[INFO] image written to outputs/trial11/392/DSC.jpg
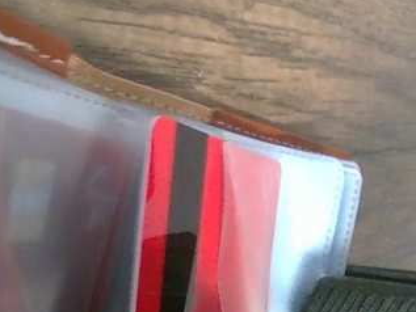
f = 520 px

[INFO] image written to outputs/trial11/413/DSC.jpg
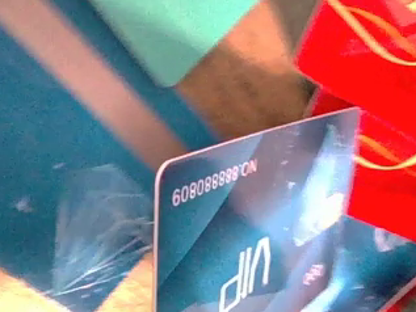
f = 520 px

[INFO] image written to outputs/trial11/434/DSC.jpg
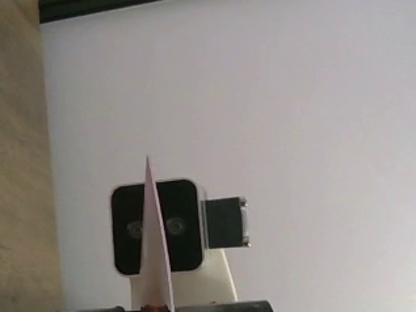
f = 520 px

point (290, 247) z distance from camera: 76.5 cm
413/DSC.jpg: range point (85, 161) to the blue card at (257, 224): 3.8 cm
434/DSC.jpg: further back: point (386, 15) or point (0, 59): point (386, 15)
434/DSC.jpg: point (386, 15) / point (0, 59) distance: 60.2 cm
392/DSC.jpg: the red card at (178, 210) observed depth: 8.6 cm
